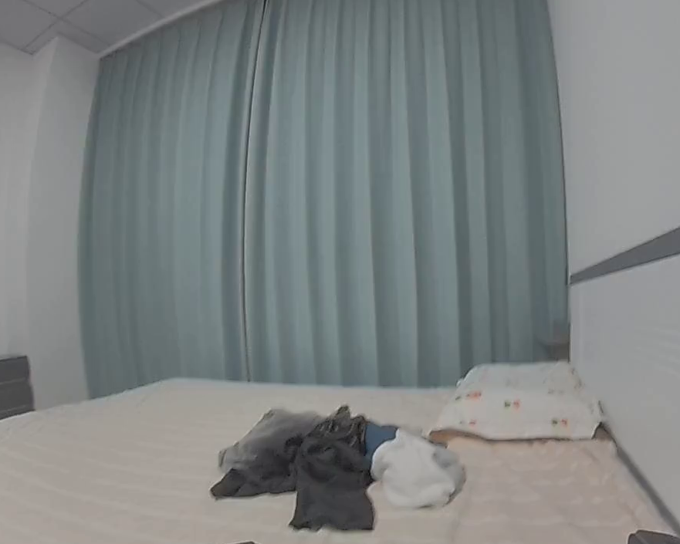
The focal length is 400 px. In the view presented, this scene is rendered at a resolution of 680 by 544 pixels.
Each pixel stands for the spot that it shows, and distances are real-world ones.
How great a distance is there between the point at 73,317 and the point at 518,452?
326.7 centimetres

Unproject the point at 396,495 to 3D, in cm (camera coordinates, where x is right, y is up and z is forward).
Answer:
(8.5, -38.1, 61.6)

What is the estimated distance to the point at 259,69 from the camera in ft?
7.870

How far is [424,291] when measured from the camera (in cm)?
189.6

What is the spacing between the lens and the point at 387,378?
192.3 centimetres

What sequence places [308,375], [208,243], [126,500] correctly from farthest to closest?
[208,243] > [308,375] > [126,500]

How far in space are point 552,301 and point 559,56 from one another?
114.7 centimetres

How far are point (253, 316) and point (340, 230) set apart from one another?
0.685 meters

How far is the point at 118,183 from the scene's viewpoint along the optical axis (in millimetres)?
2850

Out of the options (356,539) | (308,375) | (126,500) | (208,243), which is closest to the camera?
(356,539)

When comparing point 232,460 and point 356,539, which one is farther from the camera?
point 232,460

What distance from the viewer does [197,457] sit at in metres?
0.909

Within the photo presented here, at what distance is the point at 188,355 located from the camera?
2.428m

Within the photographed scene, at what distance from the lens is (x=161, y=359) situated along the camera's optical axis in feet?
8.324

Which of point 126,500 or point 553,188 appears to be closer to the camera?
point 126,500

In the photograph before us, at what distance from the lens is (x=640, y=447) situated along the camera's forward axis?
1.752ft

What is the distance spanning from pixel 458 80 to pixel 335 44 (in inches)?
29.95

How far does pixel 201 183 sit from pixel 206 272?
549 millimetres

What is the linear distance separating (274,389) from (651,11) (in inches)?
69.97

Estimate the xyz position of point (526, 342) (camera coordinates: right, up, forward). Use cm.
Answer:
(89.0, -32.8, 176.1)

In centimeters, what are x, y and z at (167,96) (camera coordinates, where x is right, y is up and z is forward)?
(-122.4, 122.9, 271.7)

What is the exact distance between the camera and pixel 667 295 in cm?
48.9

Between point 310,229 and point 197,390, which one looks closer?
point 197,390
